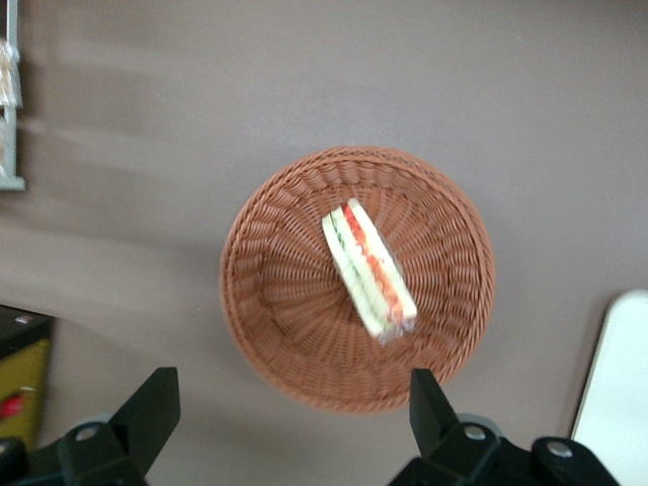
Question: If I rotate the picture 270 degrees clockwise, is the gripper above or below the sandwich?
Answer: below

Question: Which way should the gripper move sideways to back away from the sandwich, right or left, from the camera's view?
Answer: left

